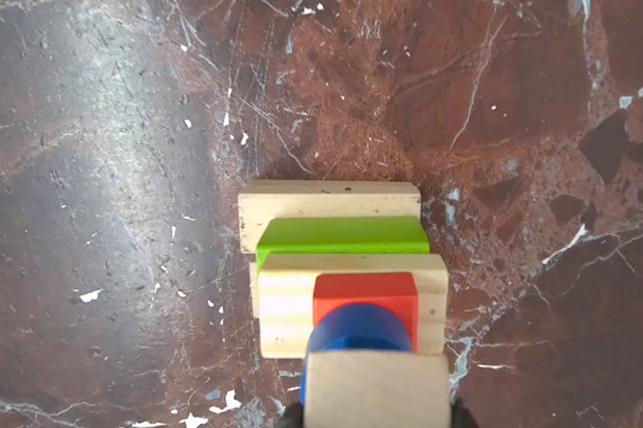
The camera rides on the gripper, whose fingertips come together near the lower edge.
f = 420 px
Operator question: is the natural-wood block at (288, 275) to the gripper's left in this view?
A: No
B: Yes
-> B: Yes
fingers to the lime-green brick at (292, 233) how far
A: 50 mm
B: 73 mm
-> B: 73 mm
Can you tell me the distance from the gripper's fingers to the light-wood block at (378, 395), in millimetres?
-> 13 mm
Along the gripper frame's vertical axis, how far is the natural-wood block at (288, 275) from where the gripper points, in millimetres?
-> up: 5 mm
